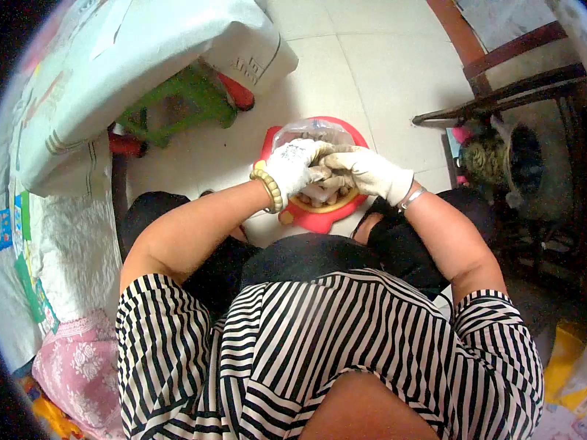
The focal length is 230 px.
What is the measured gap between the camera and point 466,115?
56.1 centimetres

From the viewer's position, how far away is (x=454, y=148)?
63.3cm

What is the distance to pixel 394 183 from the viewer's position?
335 millimetres

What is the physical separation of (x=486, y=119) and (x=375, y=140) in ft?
1.362

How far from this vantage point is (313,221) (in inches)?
24.85

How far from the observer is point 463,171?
0.615 meters

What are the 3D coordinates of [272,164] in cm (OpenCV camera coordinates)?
(-3.5, -8.8, 35.4)

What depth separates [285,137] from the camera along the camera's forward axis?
510 mm

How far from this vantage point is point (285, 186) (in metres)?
0.338

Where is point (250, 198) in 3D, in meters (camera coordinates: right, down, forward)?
(-0.061, -0.031, 0.313)

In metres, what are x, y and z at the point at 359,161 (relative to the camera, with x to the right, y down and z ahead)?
(0.106, -0.096, 0.347)

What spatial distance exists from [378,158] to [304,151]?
0.122 m

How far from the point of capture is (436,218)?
298 mm

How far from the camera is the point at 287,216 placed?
2.089 ft
